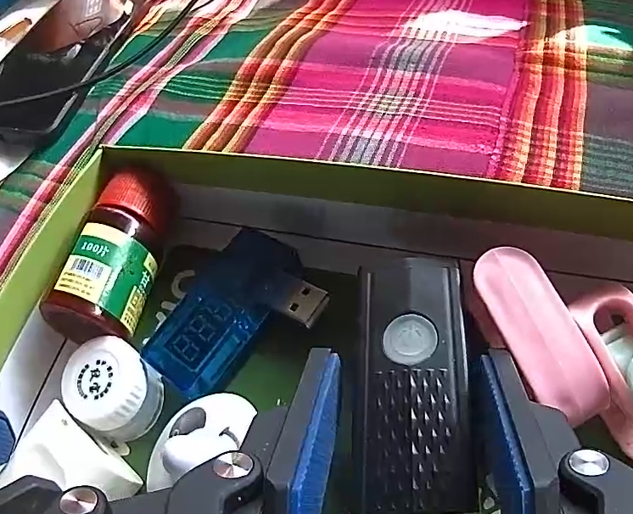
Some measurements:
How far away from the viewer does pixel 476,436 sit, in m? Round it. 0.10 m.
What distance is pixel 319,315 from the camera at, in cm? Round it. 15 cm.
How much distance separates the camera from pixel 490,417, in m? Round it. 0.10 m.
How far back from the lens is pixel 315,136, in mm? 203 mm.
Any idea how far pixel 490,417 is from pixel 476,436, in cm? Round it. 1 cm.
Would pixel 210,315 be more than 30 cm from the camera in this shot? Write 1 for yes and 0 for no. 0
